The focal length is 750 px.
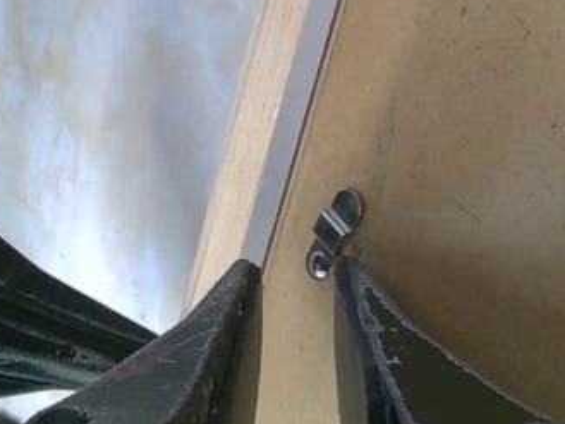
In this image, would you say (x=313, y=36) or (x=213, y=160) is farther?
(x=213, y=160)

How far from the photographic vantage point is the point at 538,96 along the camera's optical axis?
0.394 feet

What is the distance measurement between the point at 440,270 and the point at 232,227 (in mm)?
51

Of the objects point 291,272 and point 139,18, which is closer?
point 291,272

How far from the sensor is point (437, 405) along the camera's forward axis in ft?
0.258

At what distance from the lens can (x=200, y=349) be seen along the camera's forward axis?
0.097 m

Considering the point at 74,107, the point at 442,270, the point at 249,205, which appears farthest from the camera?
the point at 74,107

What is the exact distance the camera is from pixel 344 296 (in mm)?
132

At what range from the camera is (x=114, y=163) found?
0.788ft

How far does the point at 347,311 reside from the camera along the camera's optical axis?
123 mm

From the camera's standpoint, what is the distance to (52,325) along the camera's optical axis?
167 mm

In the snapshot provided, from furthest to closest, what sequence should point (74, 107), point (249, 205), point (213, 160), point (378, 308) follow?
point (74, 107) → point (213, 160) → point (249, 205) → point (378, 308)

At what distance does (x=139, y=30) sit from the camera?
0.223 m

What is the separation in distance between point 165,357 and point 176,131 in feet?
0.413

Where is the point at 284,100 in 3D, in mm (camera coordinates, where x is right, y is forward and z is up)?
(1, 152, 23)

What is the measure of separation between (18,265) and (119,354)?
0.104ft

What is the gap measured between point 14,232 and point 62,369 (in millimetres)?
147

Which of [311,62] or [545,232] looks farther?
[311,62]

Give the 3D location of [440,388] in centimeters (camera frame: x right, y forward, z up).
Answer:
(1.8, 8.4, -2.0)

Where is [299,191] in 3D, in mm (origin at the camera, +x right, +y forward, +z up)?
(4, 164, 5)

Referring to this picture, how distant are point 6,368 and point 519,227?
117 millimetres

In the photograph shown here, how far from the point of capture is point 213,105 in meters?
0.199

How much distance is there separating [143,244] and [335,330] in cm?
9.6
